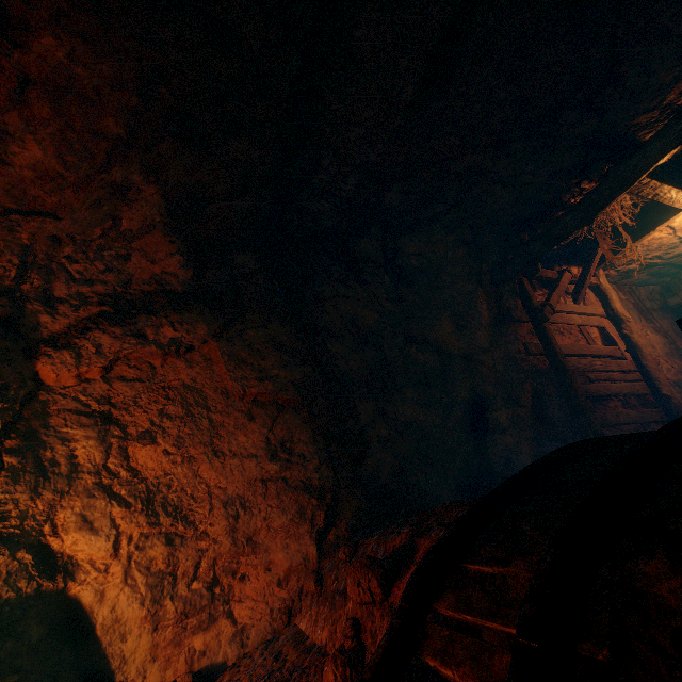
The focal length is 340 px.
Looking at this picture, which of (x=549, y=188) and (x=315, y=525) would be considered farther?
(x=549, y=188)

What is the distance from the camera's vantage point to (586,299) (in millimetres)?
8500

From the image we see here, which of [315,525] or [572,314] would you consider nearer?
[315,525]

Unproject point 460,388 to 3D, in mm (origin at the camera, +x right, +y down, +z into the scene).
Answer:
(2027, 802, 5766)

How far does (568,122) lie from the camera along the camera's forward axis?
482 cm

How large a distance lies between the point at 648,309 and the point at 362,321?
8989mm

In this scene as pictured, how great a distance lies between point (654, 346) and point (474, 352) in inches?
230

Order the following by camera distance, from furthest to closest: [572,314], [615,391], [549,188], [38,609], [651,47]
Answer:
[572,314] > [615,391] > [549,188] > [651,47] > [38,609]

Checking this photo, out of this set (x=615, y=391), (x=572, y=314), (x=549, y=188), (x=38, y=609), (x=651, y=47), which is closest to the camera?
(x=38, y=609)

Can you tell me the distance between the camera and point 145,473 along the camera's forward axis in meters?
3.53

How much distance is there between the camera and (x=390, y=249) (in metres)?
6.23

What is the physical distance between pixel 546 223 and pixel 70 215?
7.39 metres

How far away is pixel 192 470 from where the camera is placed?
12.0 ft

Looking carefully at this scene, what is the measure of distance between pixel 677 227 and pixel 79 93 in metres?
10.3

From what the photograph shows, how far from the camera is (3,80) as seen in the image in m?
2.47

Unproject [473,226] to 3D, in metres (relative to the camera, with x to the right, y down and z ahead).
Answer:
(2.51, -2.17, 6.45)

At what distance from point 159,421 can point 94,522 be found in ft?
3.42

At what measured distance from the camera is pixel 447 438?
16.9 ft

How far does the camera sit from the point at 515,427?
5820 millimetres

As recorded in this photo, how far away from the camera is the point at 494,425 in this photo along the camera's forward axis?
5762 millimetres

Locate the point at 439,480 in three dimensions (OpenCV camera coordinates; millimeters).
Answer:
(1321, 1864, 4570)

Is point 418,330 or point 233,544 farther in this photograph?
point 418,330

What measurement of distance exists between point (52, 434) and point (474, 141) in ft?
19.8
